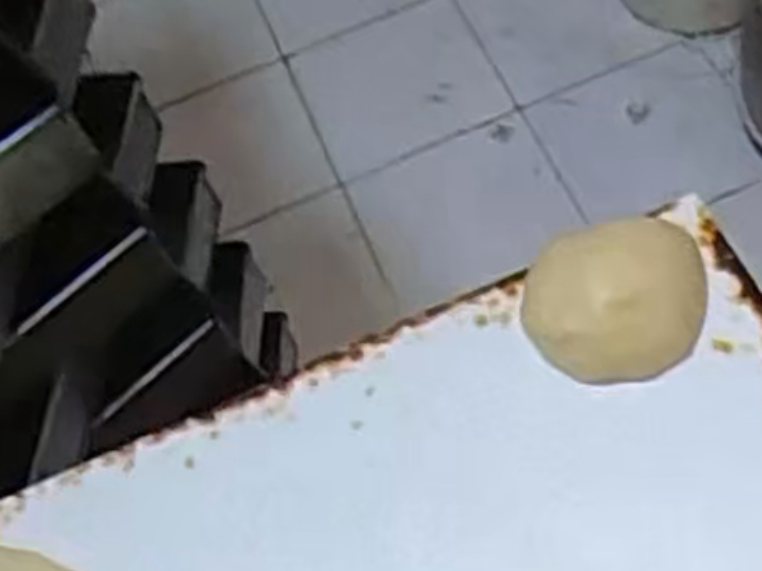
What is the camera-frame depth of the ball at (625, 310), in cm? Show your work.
Edges: (521, 300), (707, 300)
Actual span across the line of sight ≈ 10.9 cm
Span in pixels = 707 - 521 = 186 px
Focal length ≈ 1190 px
Distance = focal length * actual span / span in pixels = 1190 * 10.9 / 186 = 69.7 cm
